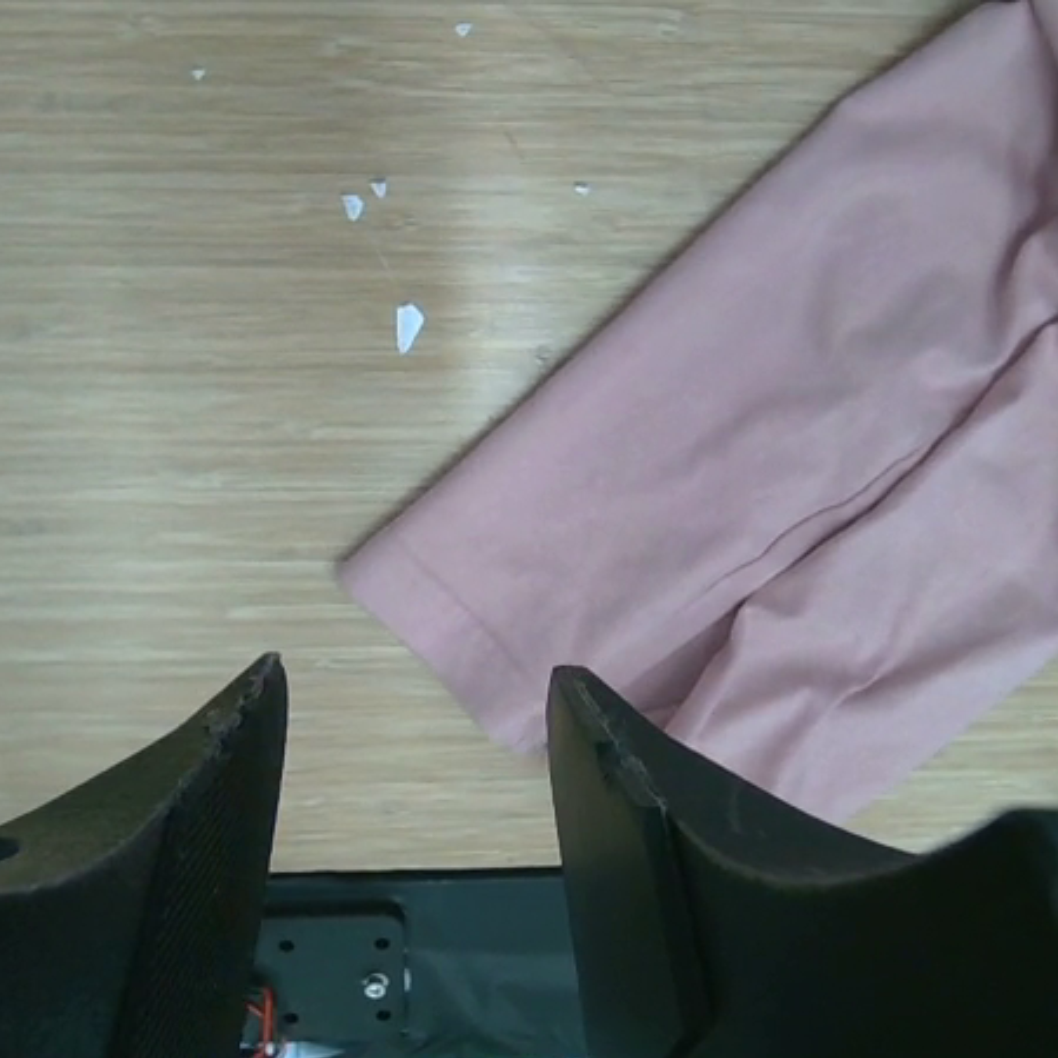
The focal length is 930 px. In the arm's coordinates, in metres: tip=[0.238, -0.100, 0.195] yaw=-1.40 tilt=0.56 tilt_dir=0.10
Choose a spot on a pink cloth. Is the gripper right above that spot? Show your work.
Pink cloth: at (873, 452)
Spot straight below the gripper: (403, 454)
Gap right in the image ≈ 0.171 m
Gap up in the image ≈ 0.001 m
Image right, in the arm's axes = (cos(yaw), sin(yaw)) = (cos(-1.40), sin(-1.40)) = (0.170, -0.985)
Image up, in the arm's axes = (-sin(yaw), cos(yaw)) = (0.985, 0.170)
Move = gap right × image right + gap up × image up = 0.171 × (0.170, -0.985) + 0.001 × (0.985, 0.170) = (0.030, -0.168) m
New position = tip + move = (0.238, -0.100) + (0.030, -0.168) = (0.268, -0.268) m
Distance to move = √(0.030² + (-0.168)²) = 0.171 m
Lined up (within 0.02 m)? 0.171 ≥ 0.02, so no
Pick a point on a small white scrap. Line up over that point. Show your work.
Small white scrap: at (407, 316)
Spot straight below the gripper: (403, 454)
Gap right in the image ≈ 0.002 m
Gap up in the image ≈ 0.048 m
Image right, in the arm's axes = (cos(yaw), sin(yaw)) = (cos(-1.40), sin(-1.40)) = (0.170, -0.985)
Image up, in the arm's axes = (-sin(yaw), cos(yaw)) = (0.985, 0.170)
Move = gap right × image right + gap up × image up = 0.002 × (0.170, -0.985) + 0.048 × (0.985, 0.170) = (0.048, 0.006) m
New position = tip + move = (0.238, -0.100) + (0.048, 0.006) = (0.286, -0.094) m
Distance to move = √(0.048² + 0.006²) = 0.048 m
Lined up before the move (within 0.02 m)? 0.048 ≥ 0.02, so no
